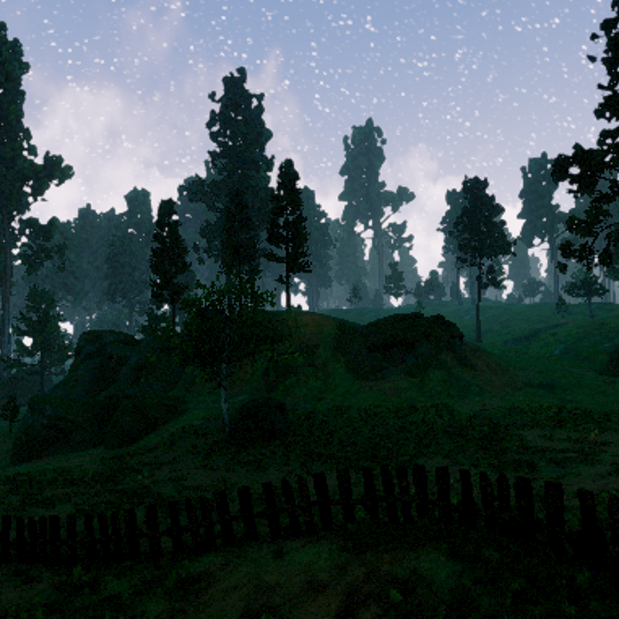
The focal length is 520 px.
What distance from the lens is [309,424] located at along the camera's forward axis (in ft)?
115

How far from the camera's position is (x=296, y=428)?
34.1m

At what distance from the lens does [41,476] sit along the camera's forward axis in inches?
1242

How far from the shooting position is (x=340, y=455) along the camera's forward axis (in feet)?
90.3

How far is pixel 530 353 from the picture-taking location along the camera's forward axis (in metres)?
63.3

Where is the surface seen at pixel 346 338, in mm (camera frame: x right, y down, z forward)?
(3614, 2903, 47747)

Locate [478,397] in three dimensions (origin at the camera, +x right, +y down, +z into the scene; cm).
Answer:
(1340, 704, 3957)

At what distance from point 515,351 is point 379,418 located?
37.7m

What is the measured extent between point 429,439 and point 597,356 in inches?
1447

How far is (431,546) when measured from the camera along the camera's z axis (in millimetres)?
8106

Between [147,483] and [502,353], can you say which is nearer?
[147,483]

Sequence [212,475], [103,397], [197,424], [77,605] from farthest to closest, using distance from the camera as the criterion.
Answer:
1. [103,397]
2. [197,424]
3. [212,475]
4. [77,605]

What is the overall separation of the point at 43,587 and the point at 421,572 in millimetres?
9803

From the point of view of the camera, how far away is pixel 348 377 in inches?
1725

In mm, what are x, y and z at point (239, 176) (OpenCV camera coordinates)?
(-9770, -18940, 78121)

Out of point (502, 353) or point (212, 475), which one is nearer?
point (212, 475)

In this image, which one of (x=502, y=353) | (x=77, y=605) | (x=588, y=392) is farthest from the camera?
(x=502, y=353)

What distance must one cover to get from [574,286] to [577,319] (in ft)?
16.3

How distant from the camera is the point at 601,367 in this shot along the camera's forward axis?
4888 cm

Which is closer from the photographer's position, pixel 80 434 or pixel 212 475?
pixel 212 475

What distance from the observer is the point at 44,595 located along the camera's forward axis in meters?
12.1

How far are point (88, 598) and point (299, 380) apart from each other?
32.9 meters

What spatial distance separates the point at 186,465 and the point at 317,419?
1051cm
